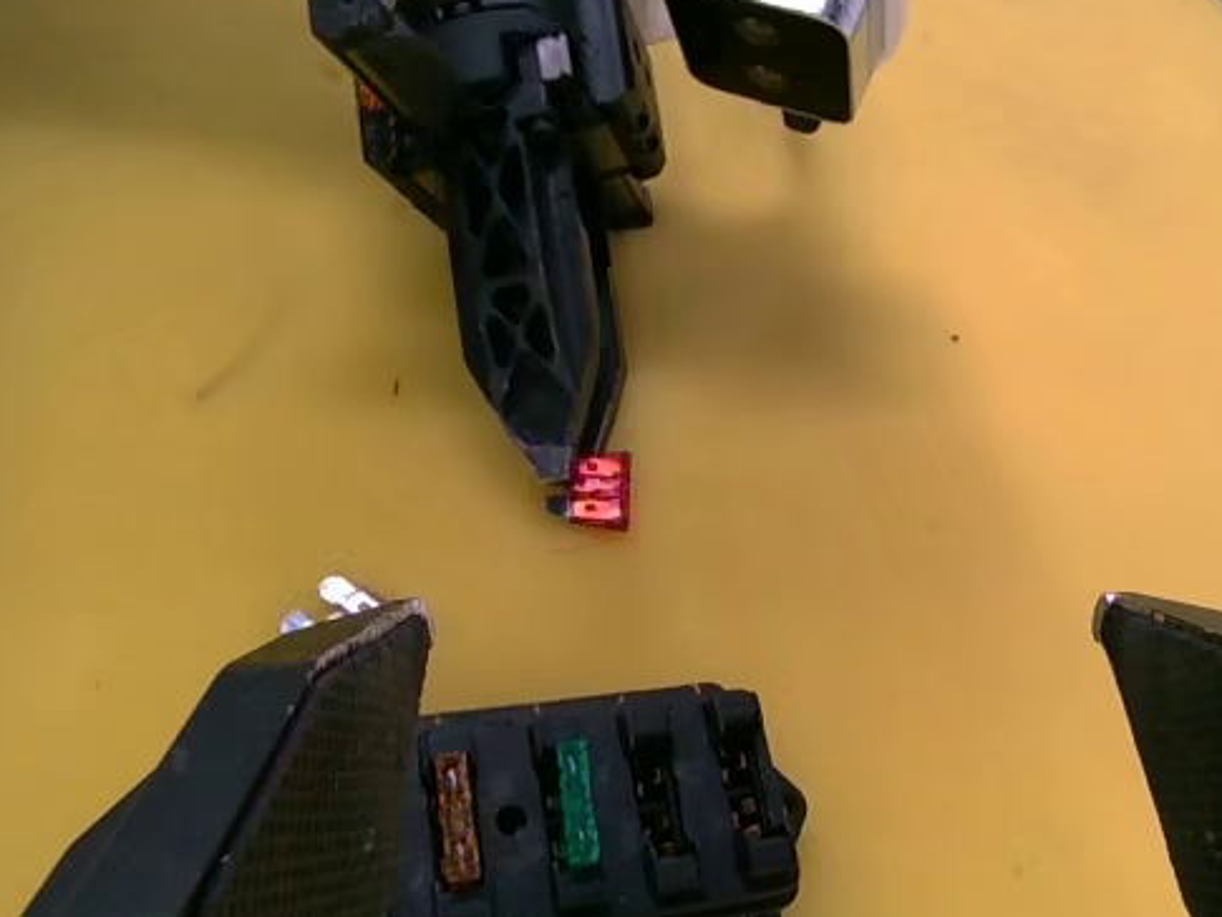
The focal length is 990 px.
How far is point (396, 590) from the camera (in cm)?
19.5
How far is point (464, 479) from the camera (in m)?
0.213
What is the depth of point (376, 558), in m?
0.198
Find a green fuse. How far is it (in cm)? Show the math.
Location: (583, 845)
Edges: (573, 739), (582, 867)
Size in the image = sqrt((582 - 573)**2 + (867 - 739)**2) = 128 px
True size ~ 2.0 cm
Depth = focal length * true size / size in the image = 990 * 2.0 / 128 = 15.5 cm
